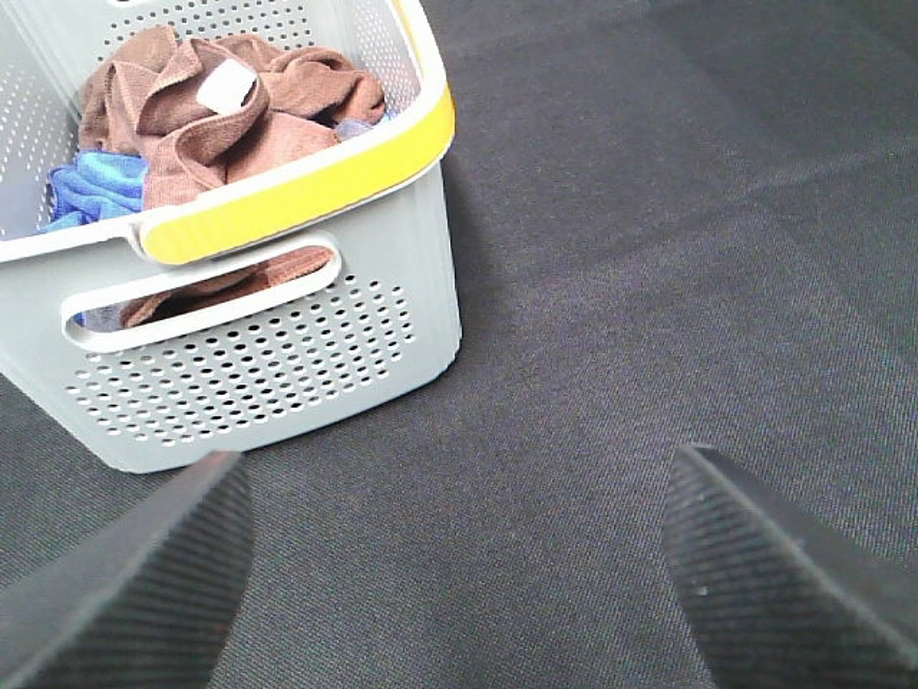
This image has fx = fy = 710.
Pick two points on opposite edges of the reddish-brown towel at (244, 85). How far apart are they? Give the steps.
Actual size: about 20.7 cm
Opposite edges: (83, 147), (334, 52)
Size in the image = sqrt((334 - 83)^2 + (147 - 52)^2) = 268 px
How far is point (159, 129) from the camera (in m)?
0.471
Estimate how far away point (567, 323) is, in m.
0.461
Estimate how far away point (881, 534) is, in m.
0.353
